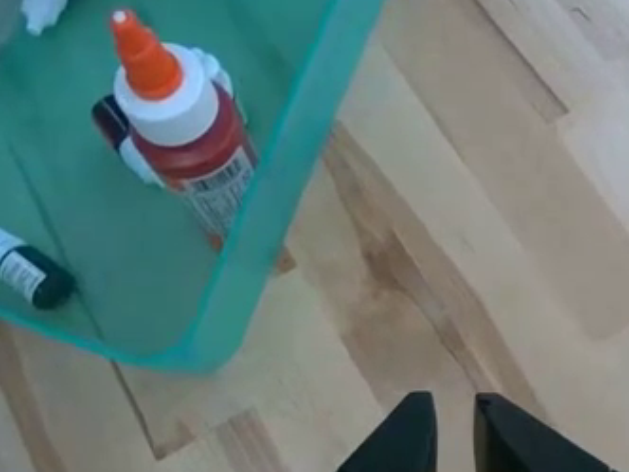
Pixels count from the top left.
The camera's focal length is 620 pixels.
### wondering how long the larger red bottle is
It comes to about 62 millimeters.

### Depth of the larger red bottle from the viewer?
Maybe 181 millimeters.

